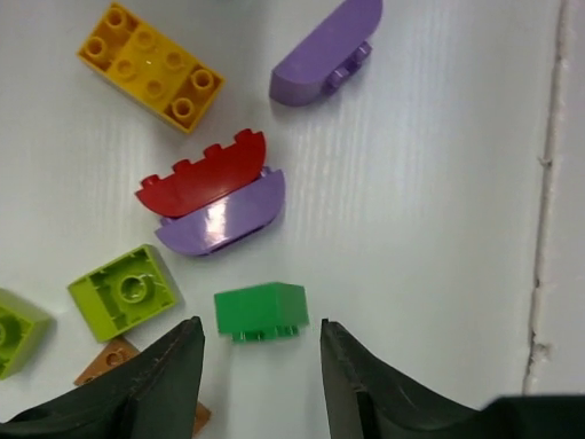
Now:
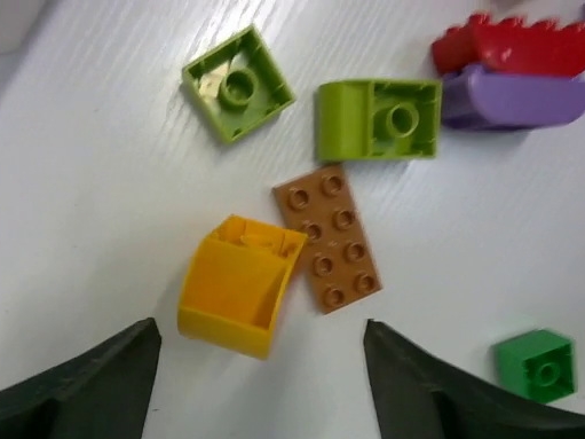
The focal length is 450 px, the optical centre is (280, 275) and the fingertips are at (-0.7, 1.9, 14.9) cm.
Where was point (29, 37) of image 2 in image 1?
out of view
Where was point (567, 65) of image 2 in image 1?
[245, 173]
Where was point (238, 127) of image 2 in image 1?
[5, 359]
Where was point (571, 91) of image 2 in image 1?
[263, 187]
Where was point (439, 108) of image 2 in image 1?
[160, 259]
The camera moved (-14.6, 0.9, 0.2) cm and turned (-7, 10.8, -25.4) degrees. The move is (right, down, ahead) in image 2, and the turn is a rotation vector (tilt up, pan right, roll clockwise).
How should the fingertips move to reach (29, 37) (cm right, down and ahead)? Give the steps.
In image 1: out of view, so can't triangulate
Depth by eye ≈ 17.0 cm
Right of the camera ≈ -9.6 cm
Down from the camera ≈ -9.1 cm
From the fingertips = (right, down, depth) - fingertips = (-9.6, -9.1, 17.0) - (-0.7, 1.9, 14.9) = (-8.9, -11.0, 2.1) cm
Would closing now pinch that exact spot? no
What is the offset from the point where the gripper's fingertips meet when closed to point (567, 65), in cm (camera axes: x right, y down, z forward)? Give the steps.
In image 1: (245, 173)
Lens distortion: small
With the camera's turn undone = (245, 173) rotated by (7, -10.8, 25.4) degrees = (221, 87)
Disparity in x = 221 - 567 = -346 px
Pixels from centre = 221 - 280 = -59 px
Depth = (focal length × move right - pixels from centre × move ahead) / disparity = (450 × (-14.6) - (-59) × 0.2) / (-346) = (-6570 - (-11.8)) / (-346) = -6558.2 / (-346) = 19.0 cm
Right of the camera ≈ 12.3 cm
Down from the camera ≈ -9.0 cm
From the fingertips = (right, down, depth) - fingertips = (12.3, -9.0, 19.0) - (-0.7, 1.9, 14.9) = (13.0, -10.9, 4.1) cm
Would closing now pinch that exact spot? no
